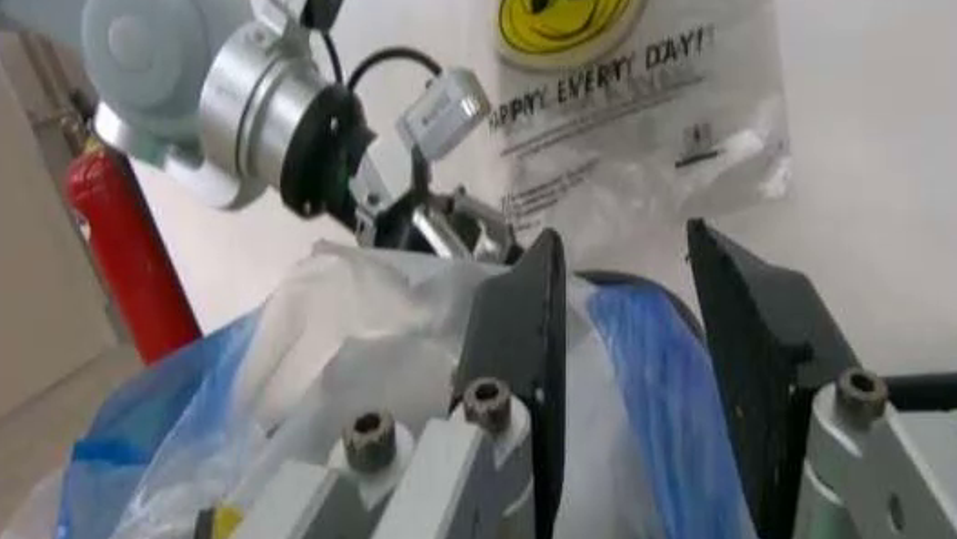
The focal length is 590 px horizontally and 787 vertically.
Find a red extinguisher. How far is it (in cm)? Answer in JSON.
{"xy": [126, 250], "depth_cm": 91.1}
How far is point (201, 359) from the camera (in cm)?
29.6
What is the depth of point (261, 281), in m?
0.845
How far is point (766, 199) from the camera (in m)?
0.522
